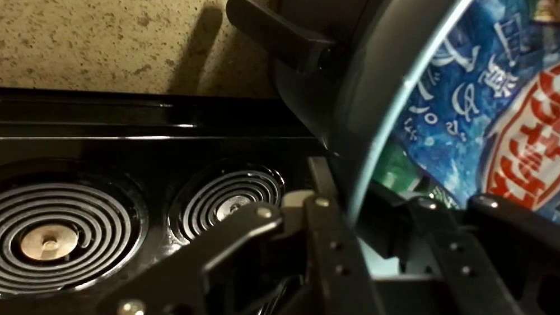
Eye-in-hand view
camera to pixel (323, 235) longer than camera to pixel (47, 311)? Answer: No
Looking at this photo, what's the depth of pixel (322, 306)? Answer: About 8.0 cm
Tell me how far into the scene pixel (256, 77) sits, measured from the camera. Answer: About 54.8 cm
